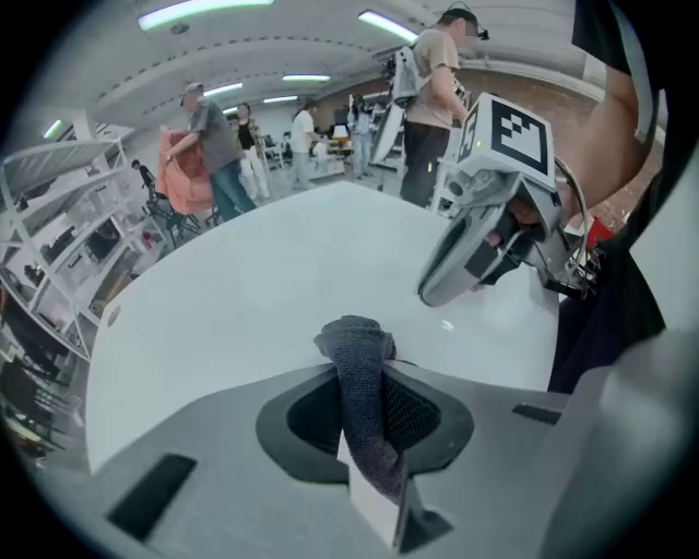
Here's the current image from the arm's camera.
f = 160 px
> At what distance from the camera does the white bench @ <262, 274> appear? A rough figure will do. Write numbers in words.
Twenty-two centimetres.
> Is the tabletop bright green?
No, it's white.
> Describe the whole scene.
A gripper holds a dark, rolled-looking cloth above a white table, while a second gripper with a black-and-white square marker is held at the right. Behind the table, several people stand in a large room with bright ceiling lights. White shelves with items on them line the left side.
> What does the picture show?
A fisheye view from a gripper holding a dark cloth over a white table, with another hand-held gripper nearby and people in the room behind.
